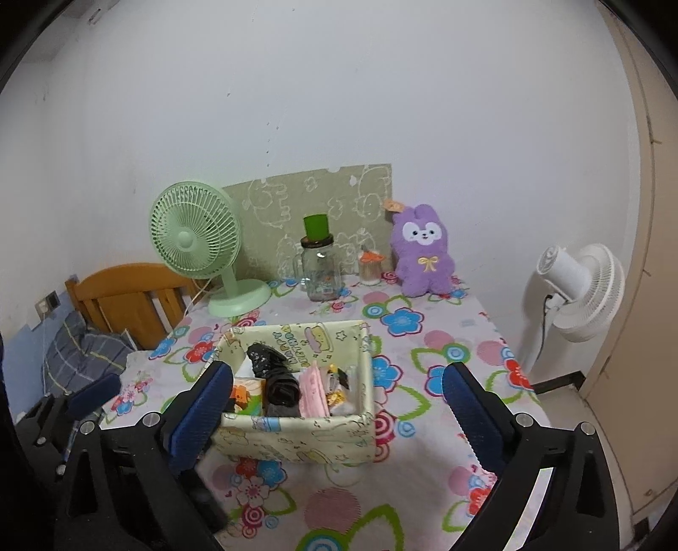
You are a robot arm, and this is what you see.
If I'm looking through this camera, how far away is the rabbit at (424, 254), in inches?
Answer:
21.3 in.
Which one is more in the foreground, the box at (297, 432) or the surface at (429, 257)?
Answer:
The box at (297, 432).
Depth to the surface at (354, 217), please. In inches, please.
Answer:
25.4 in.
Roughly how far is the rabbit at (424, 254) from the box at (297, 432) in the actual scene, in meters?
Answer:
0.449 m.
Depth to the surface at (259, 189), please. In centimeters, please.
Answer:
62.3 cm.
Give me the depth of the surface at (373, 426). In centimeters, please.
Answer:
21.2 cm.
